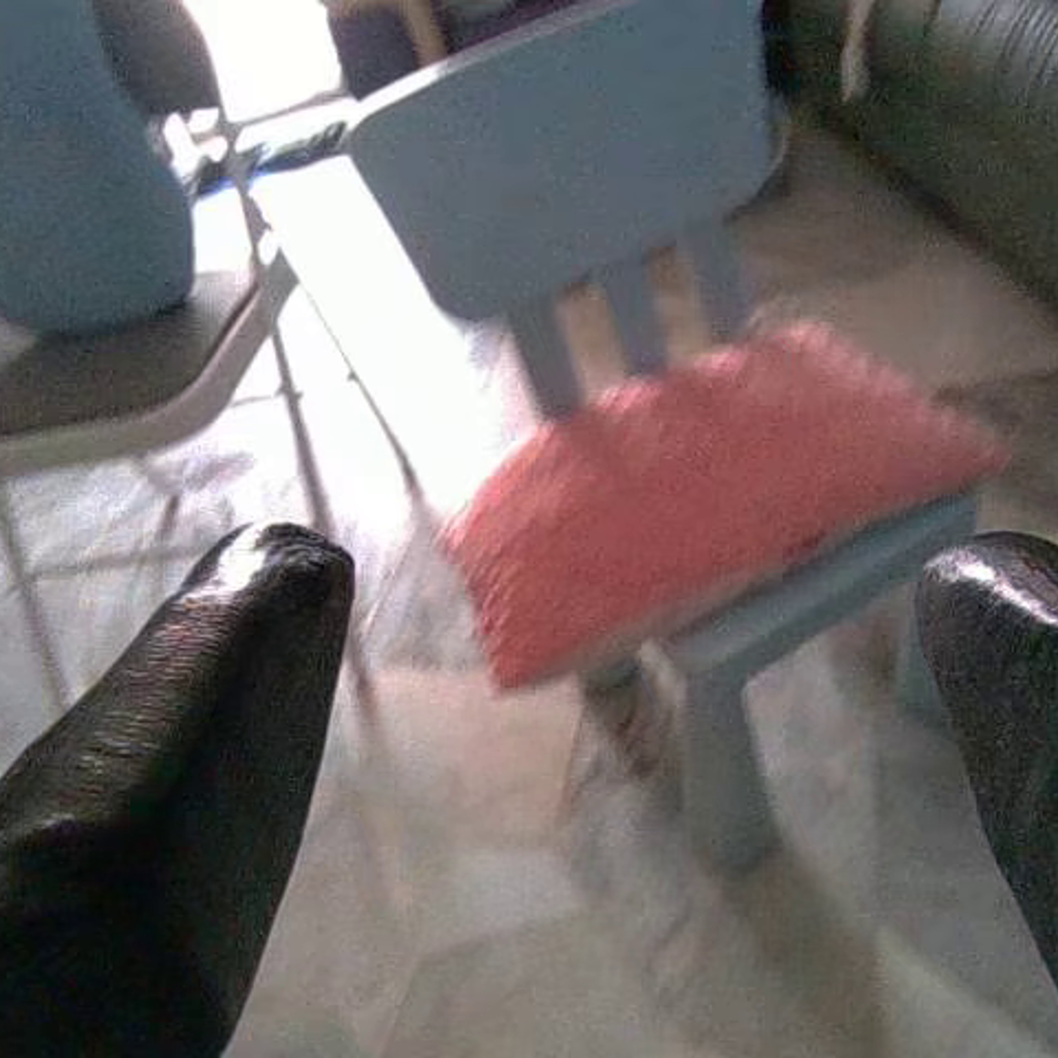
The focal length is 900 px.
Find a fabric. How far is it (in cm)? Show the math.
Pixel: (706, 474)
Edges: (470, 589), (909, 382)
Span in the image = √((909 - 470)² + (589 - 382)²) = 485 px
True span ≈ 40.1 cm
Distance = focal length × true span / span in the image = 900 × 40.1 / 485 = 74.4 cm
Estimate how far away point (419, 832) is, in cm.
92.4
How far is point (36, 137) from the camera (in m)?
0.909
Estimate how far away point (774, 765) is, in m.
0.905
